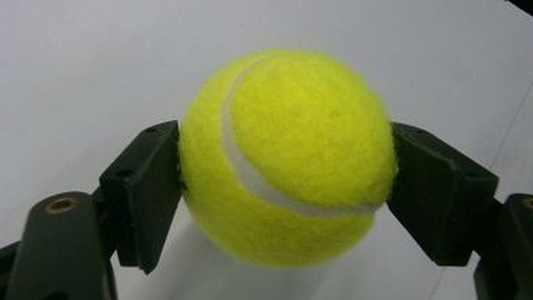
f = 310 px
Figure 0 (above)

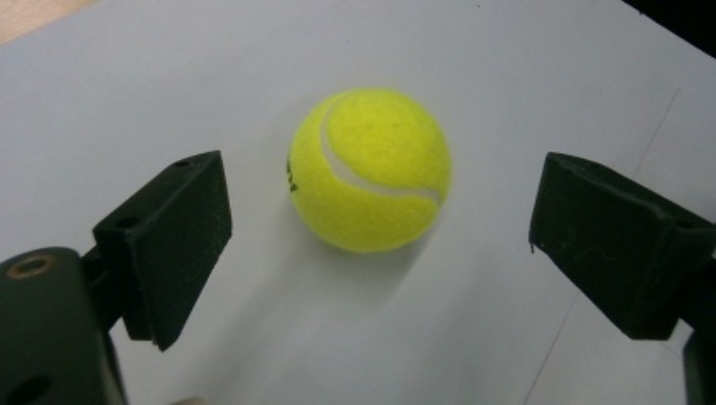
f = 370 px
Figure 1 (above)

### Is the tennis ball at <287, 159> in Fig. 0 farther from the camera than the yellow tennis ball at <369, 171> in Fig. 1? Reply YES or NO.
NO

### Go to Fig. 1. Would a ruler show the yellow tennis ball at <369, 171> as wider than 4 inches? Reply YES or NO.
NO

